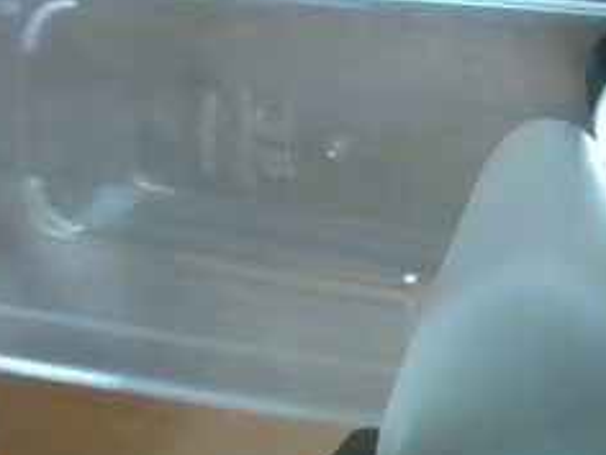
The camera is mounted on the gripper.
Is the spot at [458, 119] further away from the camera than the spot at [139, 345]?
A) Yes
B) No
B

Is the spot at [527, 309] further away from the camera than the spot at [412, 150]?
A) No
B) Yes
A

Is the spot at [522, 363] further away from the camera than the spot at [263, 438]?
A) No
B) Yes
A

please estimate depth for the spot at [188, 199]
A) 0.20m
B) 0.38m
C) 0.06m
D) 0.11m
B

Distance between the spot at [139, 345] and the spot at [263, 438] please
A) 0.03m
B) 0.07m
B

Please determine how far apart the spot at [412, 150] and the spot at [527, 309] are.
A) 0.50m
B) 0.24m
B

